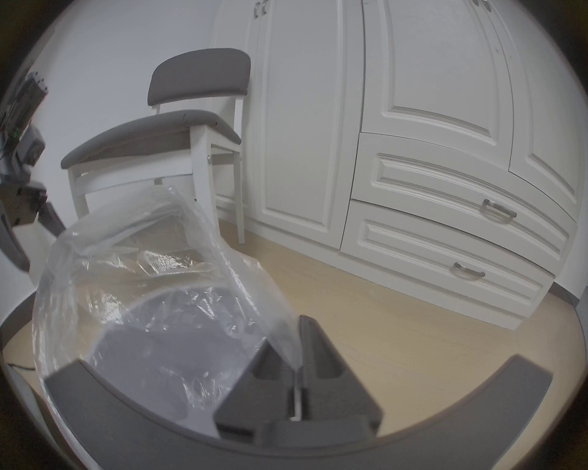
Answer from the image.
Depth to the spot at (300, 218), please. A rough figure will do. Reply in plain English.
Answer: The depth is 57 centimeters.
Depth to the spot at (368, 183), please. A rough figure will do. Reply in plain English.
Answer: The depth is 39 centimeters.
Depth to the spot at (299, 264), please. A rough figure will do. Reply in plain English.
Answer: The depth is 59 centimeters.
